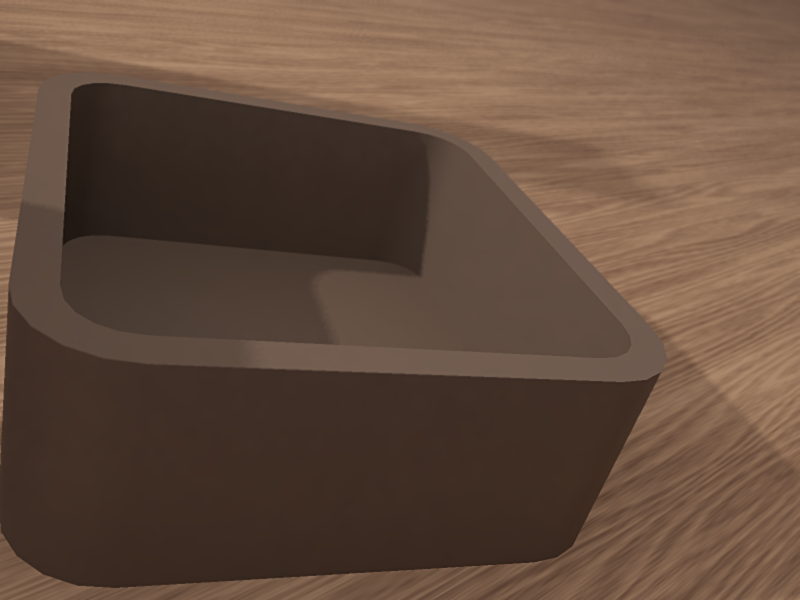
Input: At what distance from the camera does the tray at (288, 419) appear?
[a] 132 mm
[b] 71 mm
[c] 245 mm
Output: a
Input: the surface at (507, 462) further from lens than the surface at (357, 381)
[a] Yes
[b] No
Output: a
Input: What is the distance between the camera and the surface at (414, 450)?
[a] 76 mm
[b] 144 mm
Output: b
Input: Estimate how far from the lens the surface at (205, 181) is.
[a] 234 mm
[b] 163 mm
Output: a
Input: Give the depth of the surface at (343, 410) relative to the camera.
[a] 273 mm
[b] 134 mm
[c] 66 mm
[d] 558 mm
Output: b
